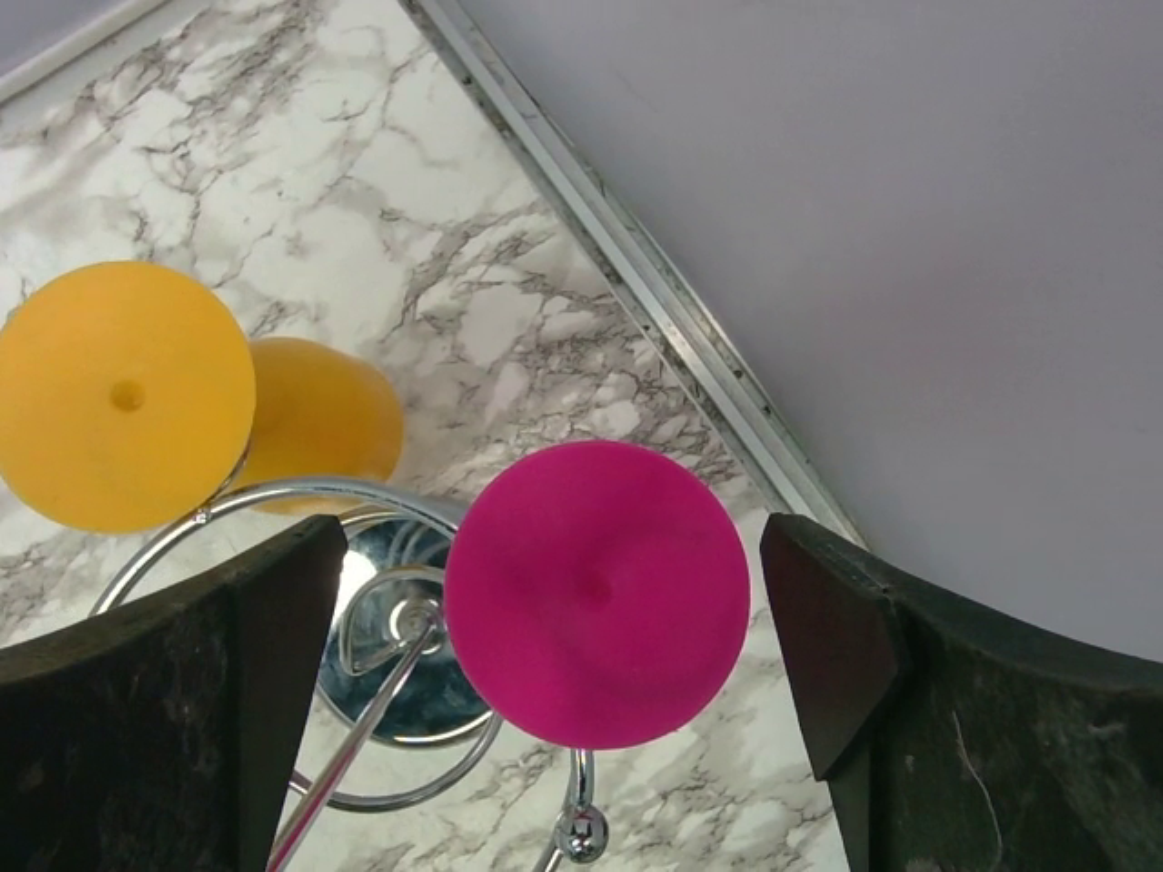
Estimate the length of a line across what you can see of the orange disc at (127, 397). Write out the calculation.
Actual size ≈ 7.4 cm
Edge pixels: (127, 262), (127, 531)
Size in the image = 531 − 262 = 269 px
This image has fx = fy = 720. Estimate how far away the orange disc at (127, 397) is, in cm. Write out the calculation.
Distance = focal length × actual size ÷ size in the image = 720 × 7.4 ÷ 269 = 19.8 cm
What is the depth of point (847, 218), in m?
0.29
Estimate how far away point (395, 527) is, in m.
0.41
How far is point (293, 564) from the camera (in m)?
0.12
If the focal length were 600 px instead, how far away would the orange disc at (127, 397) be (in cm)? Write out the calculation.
Distance = focal length × actual size ÷ size in the image = 600 × 7.4 ÷ 269 = 16.5 cm
